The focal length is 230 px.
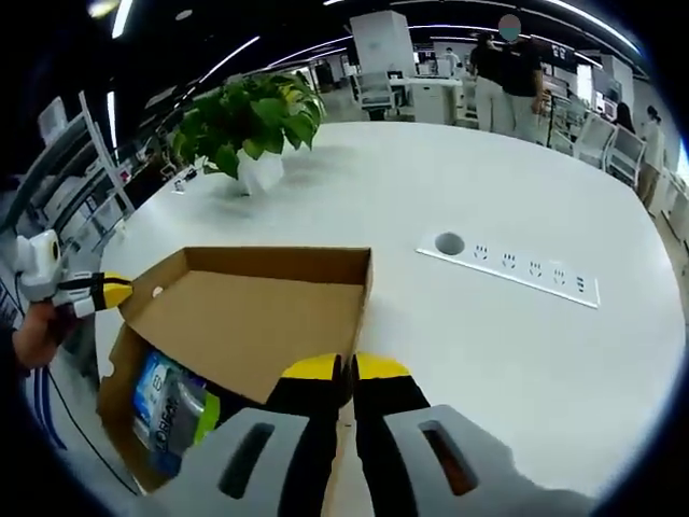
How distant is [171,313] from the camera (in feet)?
0.678

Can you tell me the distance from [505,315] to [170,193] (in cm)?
130.1

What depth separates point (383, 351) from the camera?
0.208 metres

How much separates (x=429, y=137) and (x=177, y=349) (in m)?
0.718

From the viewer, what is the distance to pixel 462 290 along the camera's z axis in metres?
0.233

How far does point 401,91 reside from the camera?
2486mm

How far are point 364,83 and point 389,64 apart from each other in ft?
7.455

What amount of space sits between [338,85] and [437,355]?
599.3cm

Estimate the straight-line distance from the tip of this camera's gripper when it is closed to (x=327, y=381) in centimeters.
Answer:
4.9

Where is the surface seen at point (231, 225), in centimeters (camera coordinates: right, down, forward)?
(-24.3, -6.1, 44.1)

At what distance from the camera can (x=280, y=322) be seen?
18.9 cm

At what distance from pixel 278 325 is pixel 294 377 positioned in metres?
0.109

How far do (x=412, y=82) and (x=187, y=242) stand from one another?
2.911 meters

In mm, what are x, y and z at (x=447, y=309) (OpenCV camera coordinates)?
(109, 60, 222)

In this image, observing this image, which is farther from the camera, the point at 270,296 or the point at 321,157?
the point at 321,157

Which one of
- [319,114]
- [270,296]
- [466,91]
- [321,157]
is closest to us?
[270,296]

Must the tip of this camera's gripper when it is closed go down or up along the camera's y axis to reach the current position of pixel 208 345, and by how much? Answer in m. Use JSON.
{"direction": "down", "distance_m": 0.027}

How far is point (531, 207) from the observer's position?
0.965 ft

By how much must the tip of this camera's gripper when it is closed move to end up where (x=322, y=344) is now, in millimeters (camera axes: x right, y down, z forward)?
(-29, 13, 36)

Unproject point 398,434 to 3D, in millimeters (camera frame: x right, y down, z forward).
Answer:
(15, 50, 47)

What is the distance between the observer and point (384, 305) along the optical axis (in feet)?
0.802

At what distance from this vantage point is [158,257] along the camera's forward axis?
0.444 meters

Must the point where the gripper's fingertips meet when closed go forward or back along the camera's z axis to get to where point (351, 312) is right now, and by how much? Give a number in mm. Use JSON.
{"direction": "forward", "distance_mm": 65}

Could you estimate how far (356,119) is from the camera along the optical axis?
3.560 metres

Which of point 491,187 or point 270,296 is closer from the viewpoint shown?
point 270,296

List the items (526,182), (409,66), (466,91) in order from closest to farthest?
(526,182), (466,91), (409,66)
